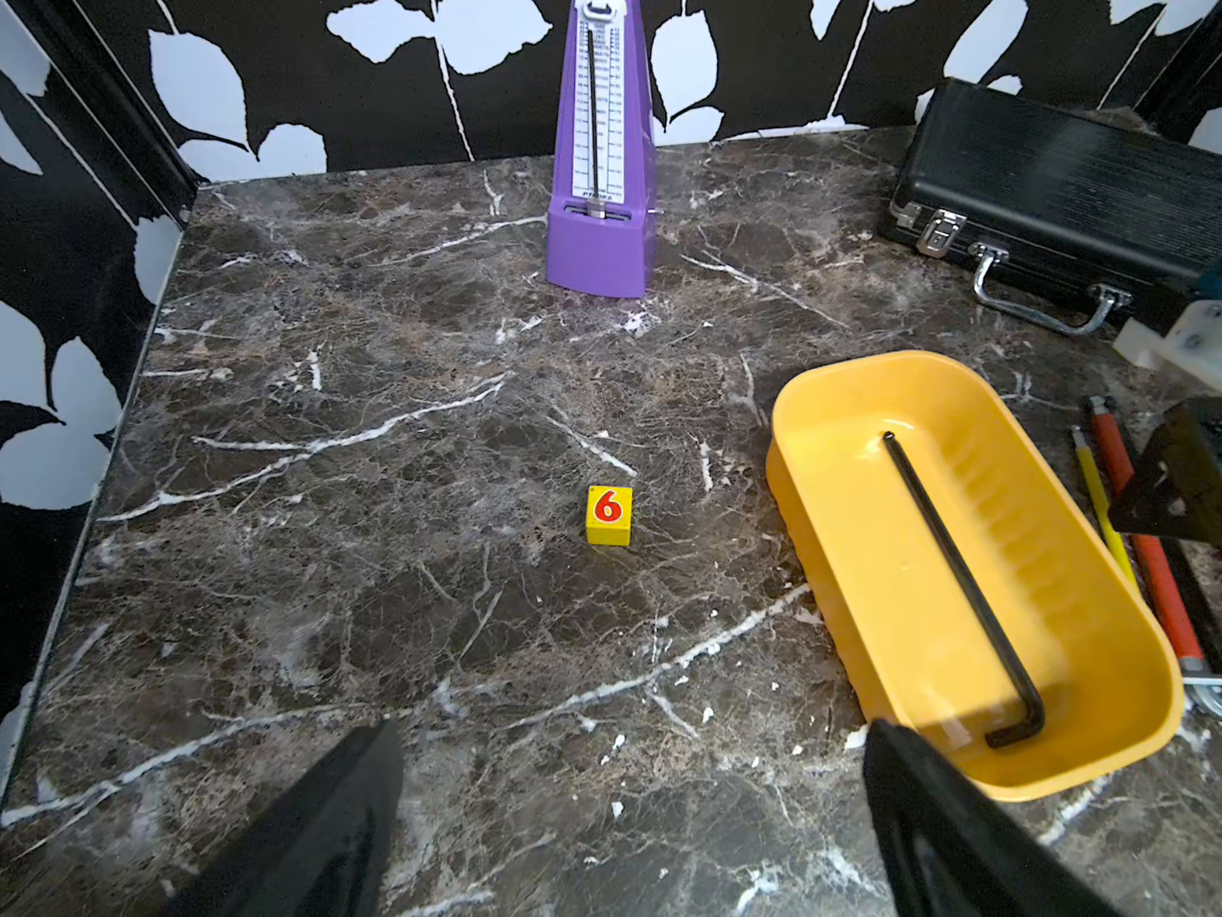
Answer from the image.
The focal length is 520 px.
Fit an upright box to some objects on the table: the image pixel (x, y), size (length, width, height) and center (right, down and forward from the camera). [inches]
- yellow number cube: [608, 513], [1.2, 1.1, 1.1], [0.0, 1.5, 13.9] in

